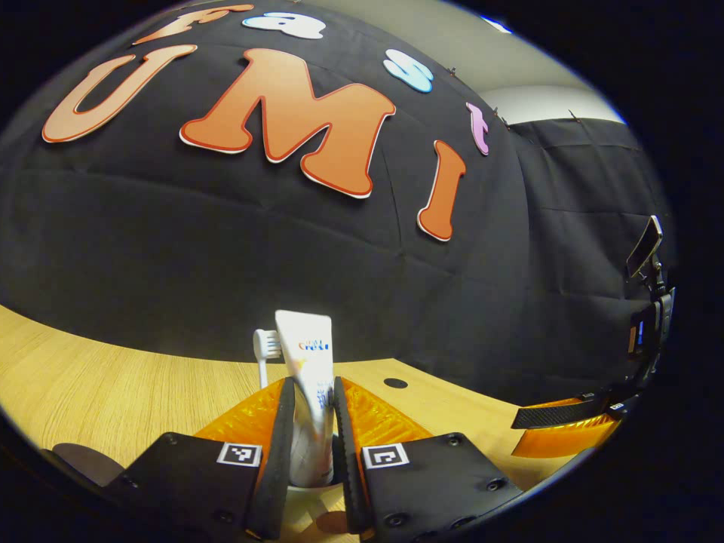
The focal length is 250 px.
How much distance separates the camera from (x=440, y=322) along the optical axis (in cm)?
79.6

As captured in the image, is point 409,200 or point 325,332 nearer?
point 325,332

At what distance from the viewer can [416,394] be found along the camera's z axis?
44.7 centimetres

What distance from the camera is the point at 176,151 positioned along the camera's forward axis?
0.250 meters

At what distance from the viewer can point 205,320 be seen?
353 millimetres

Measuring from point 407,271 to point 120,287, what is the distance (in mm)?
631

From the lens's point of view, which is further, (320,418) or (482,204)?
(482,204)

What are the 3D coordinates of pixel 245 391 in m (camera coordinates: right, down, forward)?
(-0.180, 0.223, 0.313)

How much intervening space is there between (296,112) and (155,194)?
0.990ft

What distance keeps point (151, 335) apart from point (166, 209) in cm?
25.7

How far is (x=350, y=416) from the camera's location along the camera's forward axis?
95 mm

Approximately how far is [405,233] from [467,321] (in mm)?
556

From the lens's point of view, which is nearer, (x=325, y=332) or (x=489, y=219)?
(x=325, y=332)

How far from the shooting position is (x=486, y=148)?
0.769m

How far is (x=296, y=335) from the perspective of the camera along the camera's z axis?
0.453 ft

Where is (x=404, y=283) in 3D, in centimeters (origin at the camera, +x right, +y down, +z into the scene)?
(11.2, 3.6, 62.4)

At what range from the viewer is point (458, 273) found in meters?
0.778

